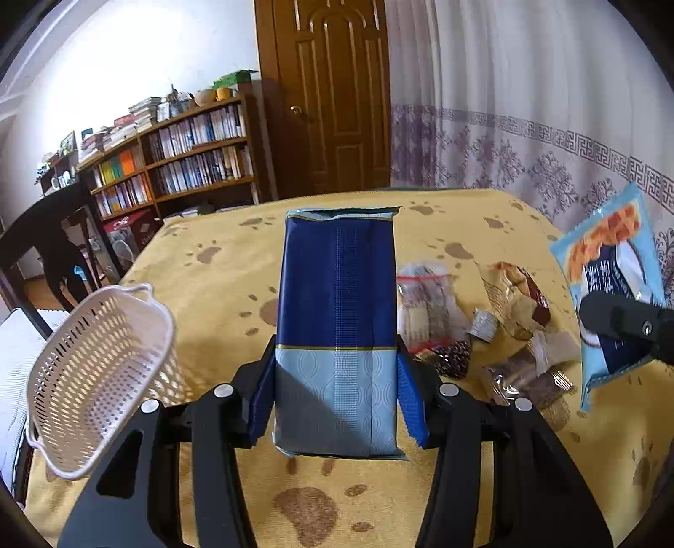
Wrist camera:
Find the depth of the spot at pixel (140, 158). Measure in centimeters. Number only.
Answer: 130.5
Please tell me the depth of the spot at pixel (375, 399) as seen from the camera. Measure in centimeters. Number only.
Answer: 9.6
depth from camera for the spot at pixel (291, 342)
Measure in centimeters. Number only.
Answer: 10.2
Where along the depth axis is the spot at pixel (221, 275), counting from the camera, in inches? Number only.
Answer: 12.4
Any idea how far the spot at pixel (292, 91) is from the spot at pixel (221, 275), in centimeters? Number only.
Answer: 155.1
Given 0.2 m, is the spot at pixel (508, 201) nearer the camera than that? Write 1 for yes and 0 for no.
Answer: 0
